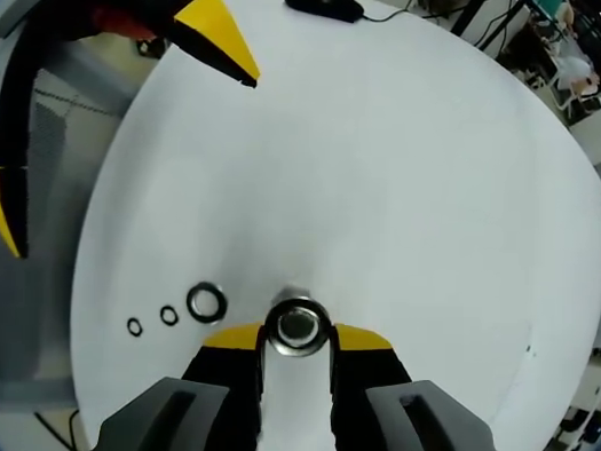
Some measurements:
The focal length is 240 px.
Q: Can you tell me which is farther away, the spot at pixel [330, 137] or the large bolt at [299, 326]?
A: spot at pixel [330, 137]
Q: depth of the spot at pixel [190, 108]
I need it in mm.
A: 206
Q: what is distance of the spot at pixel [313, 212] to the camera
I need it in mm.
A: 198
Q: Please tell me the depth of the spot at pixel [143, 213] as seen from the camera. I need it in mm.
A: 188
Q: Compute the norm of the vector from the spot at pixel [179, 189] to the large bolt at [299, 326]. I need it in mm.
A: 153
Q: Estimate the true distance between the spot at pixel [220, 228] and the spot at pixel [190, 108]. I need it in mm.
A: 129
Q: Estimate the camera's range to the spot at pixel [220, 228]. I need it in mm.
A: 192
